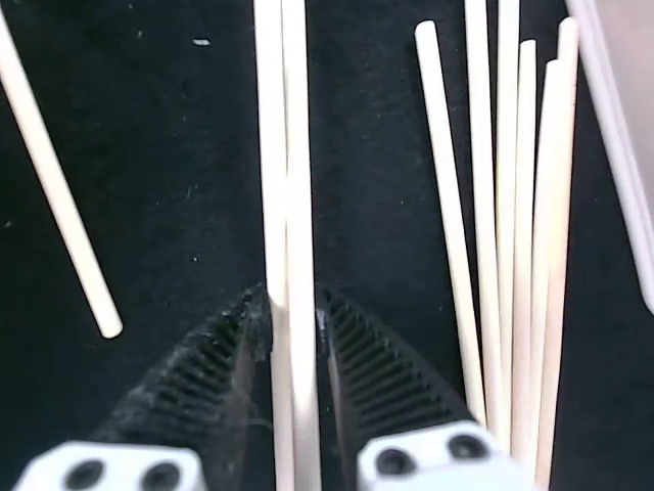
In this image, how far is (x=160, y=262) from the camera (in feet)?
0.46

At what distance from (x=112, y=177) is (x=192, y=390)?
7.2 cm

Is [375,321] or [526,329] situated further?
[526,329]

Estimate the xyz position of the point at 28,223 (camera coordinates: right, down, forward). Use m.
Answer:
(-0.084, -0.005, 0.133)

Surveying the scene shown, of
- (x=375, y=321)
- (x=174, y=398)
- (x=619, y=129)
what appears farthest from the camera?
(x=619, y=129)

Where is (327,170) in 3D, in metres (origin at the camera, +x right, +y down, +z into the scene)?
(0.002, -0.021, 0.141)

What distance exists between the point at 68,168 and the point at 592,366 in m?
0.18

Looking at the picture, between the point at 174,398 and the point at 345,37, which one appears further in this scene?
the point at 345,37

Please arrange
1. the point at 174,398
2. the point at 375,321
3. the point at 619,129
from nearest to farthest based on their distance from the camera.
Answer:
1. the point at 174,398
2. the point at 375,321
3. the point at 619,129

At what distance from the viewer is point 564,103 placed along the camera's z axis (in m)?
0.15

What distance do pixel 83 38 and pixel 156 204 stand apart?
0.05m

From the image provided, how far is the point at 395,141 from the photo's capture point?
0.14 m

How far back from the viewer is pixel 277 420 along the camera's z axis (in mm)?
138

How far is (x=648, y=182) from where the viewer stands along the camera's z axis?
0.496 ft

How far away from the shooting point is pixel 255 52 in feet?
0.44

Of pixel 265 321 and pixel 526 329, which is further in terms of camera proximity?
pixel 526 329

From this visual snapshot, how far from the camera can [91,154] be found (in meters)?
0.13

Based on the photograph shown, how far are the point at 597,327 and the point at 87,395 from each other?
0.552 ft

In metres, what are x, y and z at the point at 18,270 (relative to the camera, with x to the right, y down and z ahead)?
(-0.087, 0.009, 0.134)

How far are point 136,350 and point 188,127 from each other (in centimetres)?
6.9

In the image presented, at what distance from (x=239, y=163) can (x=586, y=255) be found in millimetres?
117

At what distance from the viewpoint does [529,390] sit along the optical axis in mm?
159

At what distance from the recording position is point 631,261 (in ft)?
0.52
